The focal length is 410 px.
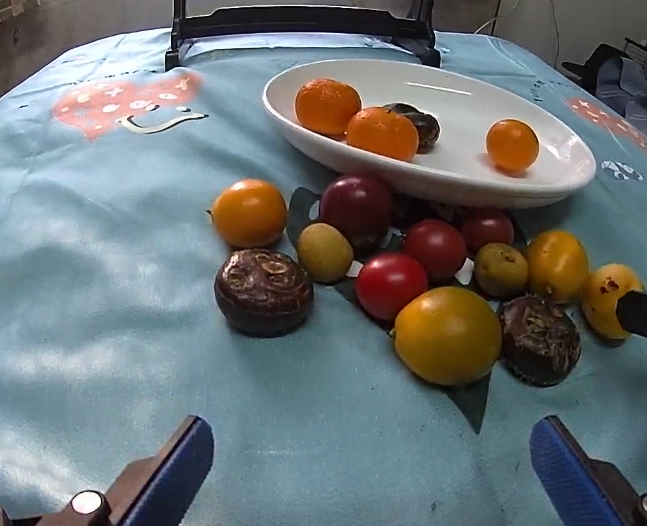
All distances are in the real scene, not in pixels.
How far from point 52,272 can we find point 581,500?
24.2 centimetres

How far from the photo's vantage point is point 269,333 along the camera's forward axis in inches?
6.57

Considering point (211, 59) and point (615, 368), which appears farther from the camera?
point (211, 59)

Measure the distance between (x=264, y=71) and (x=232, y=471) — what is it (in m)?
0.40

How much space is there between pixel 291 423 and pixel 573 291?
0.481 ft

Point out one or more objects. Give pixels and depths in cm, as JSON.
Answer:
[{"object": "white oval plate", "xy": [556, 169], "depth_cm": 27.7}]

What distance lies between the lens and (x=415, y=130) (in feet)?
0.78

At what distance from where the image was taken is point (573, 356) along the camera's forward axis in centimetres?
14.8

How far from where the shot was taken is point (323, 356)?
16.2 cm

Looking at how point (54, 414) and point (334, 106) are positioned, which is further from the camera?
point (334, 106)

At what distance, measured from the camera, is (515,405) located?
0.479ft

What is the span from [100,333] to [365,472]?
12.8 cm

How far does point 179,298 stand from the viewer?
18.0 cm

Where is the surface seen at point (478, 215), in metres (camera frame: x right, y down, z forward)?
(0.085, -0.028, 0.213)

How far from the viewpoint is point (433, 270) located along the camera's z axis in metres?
0.19

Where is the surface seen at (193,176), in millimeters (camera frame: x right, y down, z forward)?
(-85, -56, 251)

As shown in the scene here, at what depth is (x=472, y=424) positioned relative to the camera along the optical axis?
14.0 centimetres

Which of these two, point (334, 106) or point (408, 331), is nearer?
point (408, 331)
